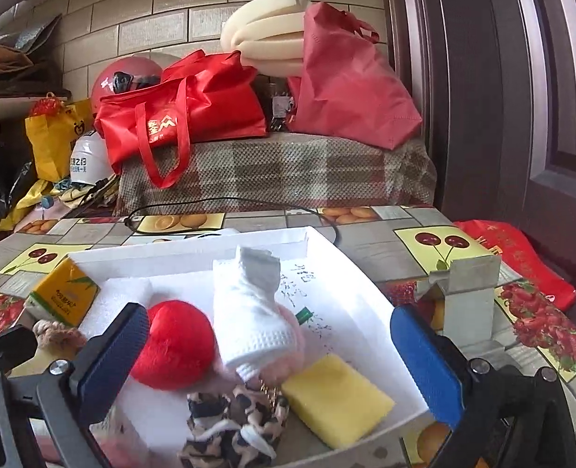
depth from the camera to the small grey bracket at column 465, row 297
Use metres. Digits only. 0.200
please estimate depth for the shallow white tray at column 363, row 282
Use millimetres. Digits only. 232
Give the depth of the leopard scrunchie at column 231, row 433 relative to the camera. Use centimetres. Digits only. 11.4
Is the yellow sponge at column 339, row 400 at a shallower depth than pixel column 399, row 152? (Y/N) Y.
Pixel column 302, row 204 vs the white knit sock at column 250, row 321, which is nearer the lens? white knit sock at column 250, row 321
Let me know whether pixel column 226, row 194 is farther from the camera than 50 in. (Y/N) N.
